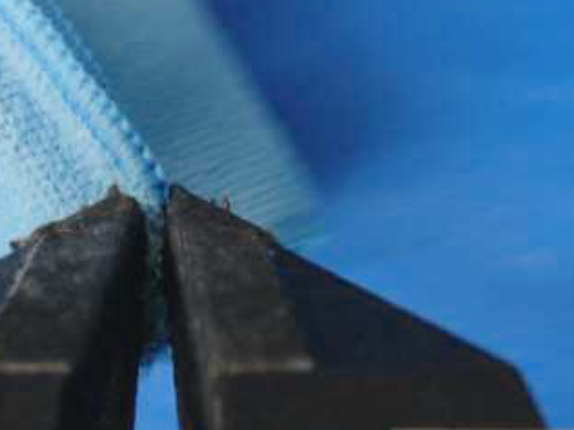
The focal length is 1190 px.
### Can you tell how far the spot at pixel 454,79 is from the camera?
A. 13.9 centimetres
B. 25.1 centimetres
B

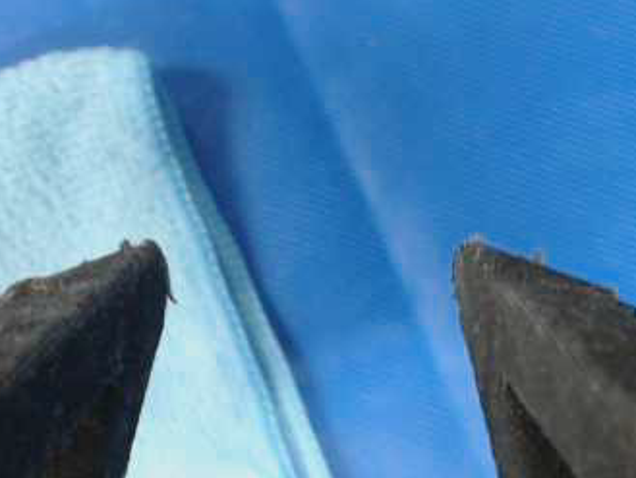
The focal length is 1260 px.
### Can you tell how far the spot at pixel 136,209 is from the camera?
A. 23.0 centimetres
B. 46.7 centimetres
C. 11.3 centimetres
A

